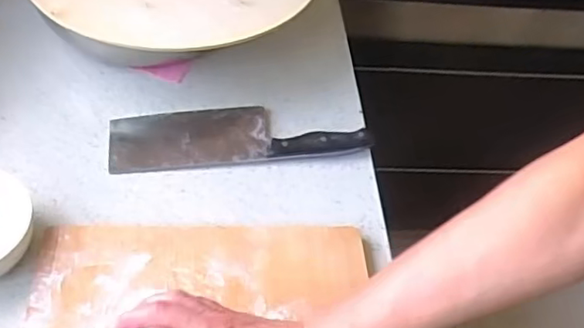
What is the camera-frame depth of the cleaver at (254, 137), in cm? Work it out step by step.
Edges: (108, 151), (365, 129)
Physical size parallel to the image plane ≈ 29.6 cm
Size in pixels = √((365 - 108)² + (151 - 129)²) = 258 px
Focal length ≈ 610 px
Depth = focal length · physical size / size in pixels = 610 · 29.6 / 258 = 70.0 cm
